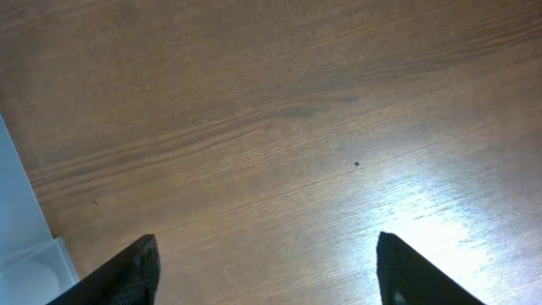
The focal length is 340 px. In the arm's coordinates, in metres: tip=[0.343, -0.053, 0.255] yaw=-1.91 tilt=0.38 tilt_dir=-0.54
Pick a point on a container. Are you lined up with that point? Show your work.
Container: at (2, 260)
Going straight down, the gripper lands at: (243, 148)
Error right in the image ≈ -0.246 m
Error up in the image ≈ -0.113 m
Image right, in the arm's axes = (cos(yaw), sin(yaw)) = (cos(-1.91), sin(-1.91)) = (-0.333, -0.943)
Image up, in the arm's axes = (-sin(yaw), cos(yaw)) = (0.943, -0.333)
Move = error right × image right + error up × image up = -0.246 × (-0.333, -0.943) + (-0.113) × (0.943, -0.333) = (-0.025, 0.270) m
Target = tip + move = (0.343, -0.053) + (-0.025, 0.270) = (0.318, 0.217) m
Length of the move = √((-0.025)² + 0.270²) = 0.271 m
Lined up (within 0.02 m)? 0.271 ≥ 0.02, so no
